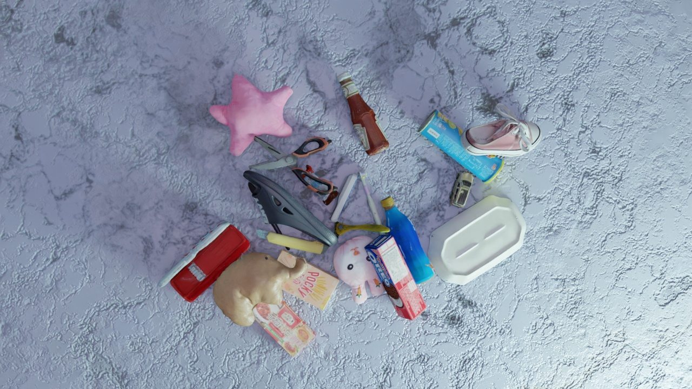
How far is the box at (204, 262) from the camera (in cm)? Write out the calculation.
Edges: (176, 291), (239, 230)
Physical size ≈ 20.0 cm
Size in pixels = √((239 - 176)² + (291 - 230)²) = 88 px
Focal length ≈ 500 px
Distance from the camera = focal length × physical size / size in pixels = 500 × 20.0 / 88 = 113.6 cm
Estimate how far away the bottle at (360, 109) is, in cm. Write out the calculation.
Edges: (342, 73), (379, 152)
Physical size ≈ 20.9 cm
Size in pixels = √((379 - 342)² + (152 - 73)²) = 87 px
Distance from the camera = focal length × physical size / size in pixels = 500 × 20.9 / 87 = 120.1 cm
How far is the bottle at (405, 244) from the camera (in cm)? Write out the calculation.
Edges: (385, 198), (429, 279)
Physical size ≈ 22.2 cm
Size in pixels = √((429 - 385)² + (279 - 198)²) = 92 px
Distance from the camera = focal length × physical size / size in pixels = 500 × 22.2 / 92 = 120.7 cm
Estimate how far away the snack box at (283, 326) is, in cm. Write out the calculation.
Edges: (258, 303), (303, 348)
Physical size ≈ 15.2 cm
Size in pixels = √((303 - 258)² + (348 - 303)²) = 64 px
Distance from the camera = focal length × physical size / size in pixels = 500 × 15.2 / 64 = 118.8 cm
